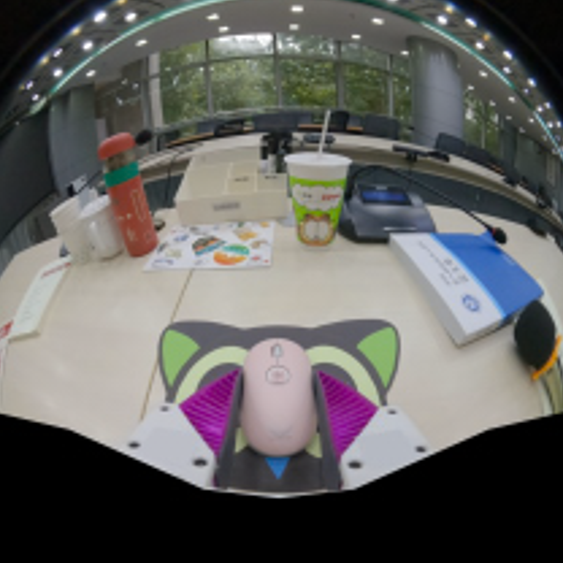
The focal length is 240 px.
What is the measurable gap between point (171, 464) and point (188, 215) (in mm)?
441

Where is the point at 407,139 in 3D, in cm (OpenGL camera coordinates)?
(283.1, 319.4, -402.1)

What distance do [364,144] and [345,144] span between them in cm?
15.0

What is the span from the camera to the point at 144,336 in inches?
9.35

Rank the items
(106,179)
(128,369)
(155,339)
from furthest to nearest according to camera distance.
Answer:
(106,179) → (155,339) → (128,369)

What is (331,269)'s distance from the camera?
12.59 inches

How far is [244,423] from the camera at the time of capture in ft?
0.444

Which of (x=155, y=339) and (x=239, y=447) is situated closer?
(x=239, y=447)

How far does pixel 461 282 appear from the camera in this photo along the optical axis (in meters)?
0.247

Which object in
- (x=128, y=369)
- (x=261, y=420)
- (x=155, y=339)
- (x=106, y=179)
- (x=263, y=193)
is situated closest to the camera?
(x=261, y=420)

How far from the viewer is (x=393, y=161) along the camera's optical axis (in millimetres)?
1312

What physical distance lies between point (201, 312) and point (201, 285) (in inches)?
1.96

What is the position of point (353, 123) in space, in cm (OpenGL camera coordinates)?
(125.8, 276.7, -331.2)

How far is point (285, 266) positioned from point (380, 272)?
134mm

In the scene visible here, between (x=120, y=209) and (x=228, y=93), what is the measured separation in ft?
16.412

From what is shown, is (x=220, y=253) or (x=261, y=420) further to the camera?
(x=220, y=253)

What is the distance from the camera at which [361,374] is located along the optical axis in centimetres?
19.7

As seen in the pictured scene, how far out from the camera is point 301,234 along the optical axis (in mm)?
340

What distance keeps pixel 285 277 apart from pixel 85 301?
0.329m

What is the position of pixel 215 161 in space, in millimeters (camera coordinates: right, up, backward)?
(-145, 266, -460)

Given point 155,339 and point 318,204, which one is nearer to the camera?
point 155,339

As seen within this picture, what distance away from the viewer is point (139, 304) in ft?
0.915

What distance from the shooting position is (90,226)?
30.4 cm
